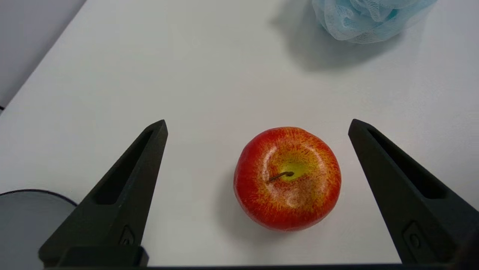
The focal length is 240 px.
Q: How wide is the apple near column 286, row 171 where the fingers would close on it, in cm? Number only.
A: 7.4
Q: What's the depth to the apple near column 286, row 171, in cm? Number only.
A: 16.3
